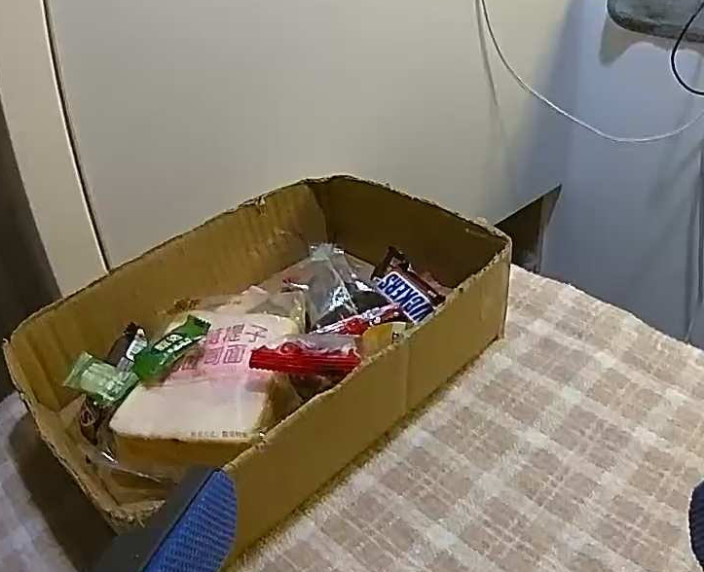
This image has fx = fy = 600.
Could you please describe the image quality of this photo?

Somewhat soft and grainy, with fine detail smeared.

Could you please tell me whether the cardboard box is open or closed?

The cardboard box is open at the top.

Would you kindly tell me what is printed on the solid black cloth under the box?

The cloth is actually beige and white checked.

Depth-wise, the checked tablecloth located at (602,475) or the spot at (227,247): which comes first?

the checked tablecloth located at (602,475)

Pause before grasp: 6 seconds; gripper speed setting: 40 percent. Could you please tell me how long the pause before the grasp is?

The pause before the grasp is 6 seconds.

